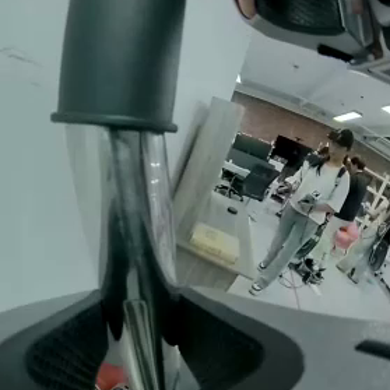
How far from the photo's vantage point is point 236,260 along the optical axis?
3.285 ft

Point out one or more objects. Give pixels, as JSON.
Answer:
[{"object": "clear vacuum wand", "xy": [134, 242]}]

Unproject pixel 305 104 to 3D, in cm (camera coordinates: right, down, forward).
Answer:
(296.7, -232.3, 519.9)

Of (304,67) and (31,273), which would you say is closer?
(31,273)

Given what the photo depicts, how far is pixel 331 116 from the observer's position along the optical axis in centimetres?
522.4

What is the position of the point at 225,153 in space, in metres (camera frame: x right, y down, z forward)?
(0.122, -0.162, 0.823)

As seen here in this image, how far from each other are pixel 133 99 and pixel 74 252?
0.43m

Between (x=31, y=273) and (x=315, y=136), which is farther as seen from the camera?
(x=315, y=136)

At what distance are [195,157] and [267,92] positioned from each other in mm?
5528

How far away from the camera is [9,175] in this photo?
18.7 cm

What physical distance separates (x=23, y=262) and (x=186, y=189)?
2.313ft

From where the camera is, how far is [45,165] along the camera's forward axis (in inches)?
9.42

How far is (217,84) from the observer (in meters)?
1.00

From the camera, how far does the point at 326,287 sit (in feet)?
12.45

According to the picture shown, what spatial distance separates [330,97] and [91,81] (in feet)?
18.39

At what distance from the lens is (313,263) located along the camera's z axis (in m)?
4.02

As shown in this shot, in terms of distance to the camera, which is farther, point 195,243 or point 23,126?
point 195,243

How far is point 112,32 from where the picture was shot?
0.06 metres
